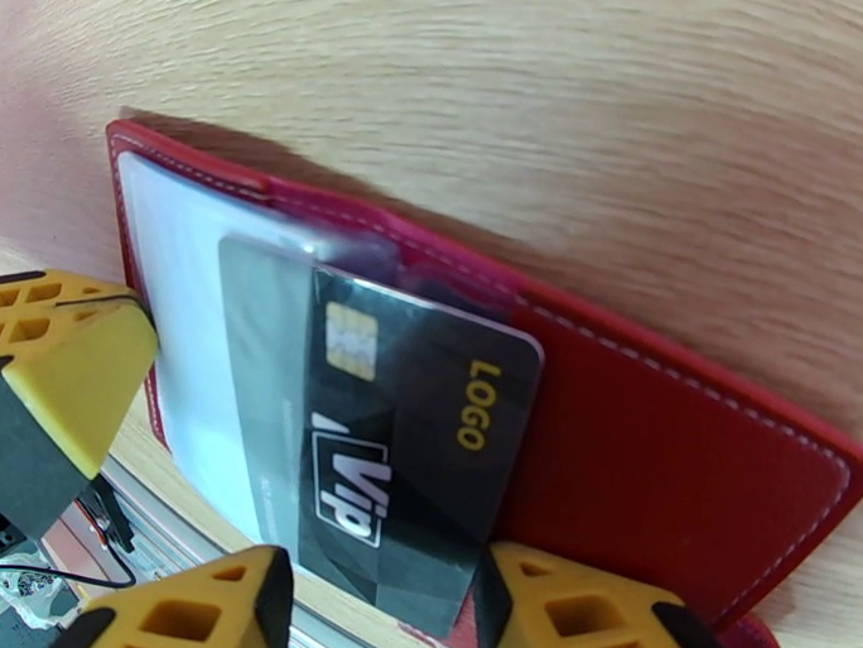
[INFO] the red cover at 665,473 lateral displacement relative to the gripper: Right: 3.7 cm.
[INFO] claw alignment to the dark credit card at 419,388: Right: 0.4 cm, up: 3.9 cm.
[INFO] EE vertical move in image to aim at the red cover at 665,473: Up.
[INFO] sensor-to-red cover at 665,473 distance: 6.2 cm.
